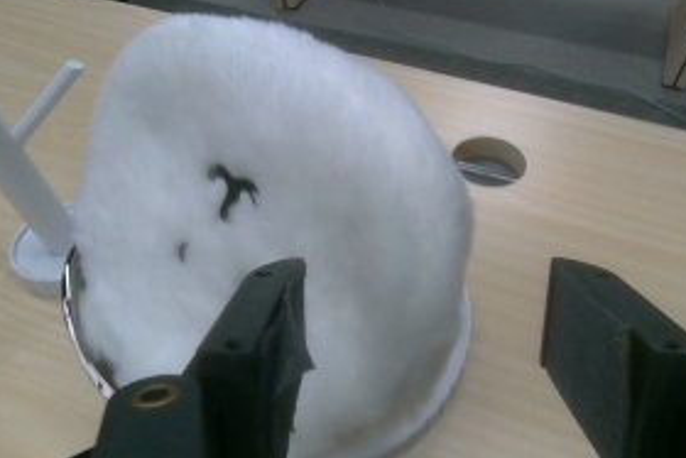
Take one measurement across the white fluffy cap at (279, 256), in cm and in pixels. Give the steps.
True size ≈ 18.5 cm
Edges: (98, 99), (444, 400)
Size in pixels = √((444 - 98)² + (400 - 99)²) = 459 px
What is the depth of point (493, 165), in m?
0.361
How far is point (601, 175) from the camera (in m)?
0.340
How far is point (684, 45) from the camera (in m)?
1.403
